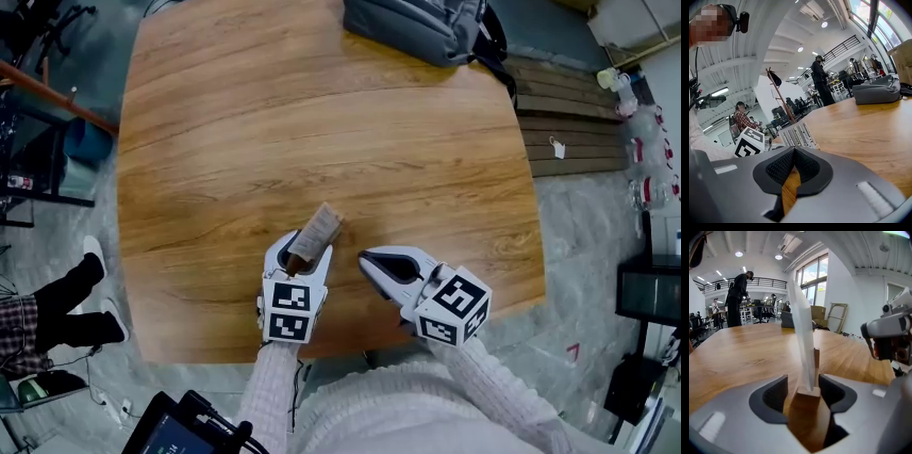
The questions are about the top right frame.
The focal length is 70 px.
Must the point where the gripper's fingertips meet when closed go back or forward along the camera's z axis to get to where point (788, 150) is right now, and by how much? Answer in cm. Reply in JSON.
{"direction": "back", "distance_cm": 1.8}

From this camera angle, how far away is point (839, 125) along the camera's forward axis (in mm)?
315

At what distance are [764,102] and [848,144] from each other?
313.8 centimetres

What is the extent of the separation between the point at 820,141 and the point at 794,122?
2.518 feet

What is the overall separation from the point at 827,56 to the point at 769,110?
648.5 centimetres

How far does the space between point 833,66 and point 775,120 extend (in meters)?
6.368

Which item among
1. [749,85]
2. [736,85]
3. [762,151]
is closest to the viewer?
[762,151]

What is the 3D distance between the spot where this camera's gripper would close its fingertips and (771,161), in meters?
0.053

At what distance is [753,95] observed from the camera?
10.528 feet

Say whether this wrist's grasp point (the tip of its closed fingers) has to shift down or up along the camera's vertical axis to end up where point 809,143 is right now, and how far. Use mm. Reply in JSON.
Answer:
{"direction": "down", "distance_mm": 36}

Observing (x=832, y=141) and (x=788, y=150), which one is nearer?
(x=788, y=150)

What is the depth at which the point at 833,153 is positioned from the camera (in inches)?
7.10

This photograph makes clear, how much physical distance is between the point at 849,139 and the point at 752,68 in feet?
9.362

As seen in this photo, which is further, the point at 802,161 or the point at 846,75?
the point at 846,75

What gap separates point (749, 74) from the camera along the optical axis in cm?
190.5

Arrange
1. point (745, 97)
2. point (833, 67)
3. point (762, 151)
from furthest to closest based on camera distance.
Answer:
point (833, 67), point (745, 97), point (762, 151)

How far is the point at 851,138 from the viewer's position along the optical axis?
19.5cm

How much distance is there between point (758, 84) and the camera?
2.736m

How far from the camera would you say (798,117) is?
119.98 inches

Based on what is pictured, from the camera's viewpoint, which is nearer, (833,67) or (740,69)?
(740,69)

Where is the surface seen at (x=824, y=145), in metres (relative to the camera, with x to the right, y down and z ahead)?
(0.096, 0.133, 0.239)

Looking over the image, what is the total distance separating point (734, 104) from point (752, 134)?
4.909 m

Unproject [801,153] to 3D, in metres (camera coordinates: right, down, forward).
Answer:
(0.002, 0.058, 0.082)

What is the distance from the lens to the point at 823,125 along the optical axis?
1.323 feet

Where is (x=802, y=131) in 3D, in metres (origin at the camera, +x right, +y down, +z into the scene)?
(0.005, 0.057, 0.186)

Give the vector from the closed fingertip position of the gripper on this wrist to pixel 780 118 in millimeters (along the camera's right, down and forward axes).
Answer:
(-511, 122, 1554)

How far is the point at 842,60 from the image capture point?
156.39 inches
